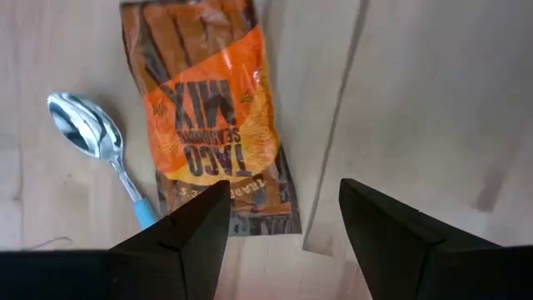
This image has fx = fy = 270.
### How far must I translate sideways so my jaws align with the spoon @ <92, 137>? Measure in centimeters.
10.2 centimeters left.

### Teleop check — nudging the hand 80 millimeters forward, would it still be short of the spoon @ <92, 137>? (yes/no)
No.

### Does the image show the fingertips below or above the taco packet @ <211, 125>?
Below.

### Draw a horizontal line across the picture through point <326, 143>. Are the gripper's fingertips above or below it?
Below.

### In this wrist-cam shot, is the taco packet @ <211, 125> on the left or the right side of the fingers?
Left.

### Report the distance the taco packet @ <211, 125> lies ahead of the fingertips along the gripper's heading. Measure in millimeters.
28 millimeters.

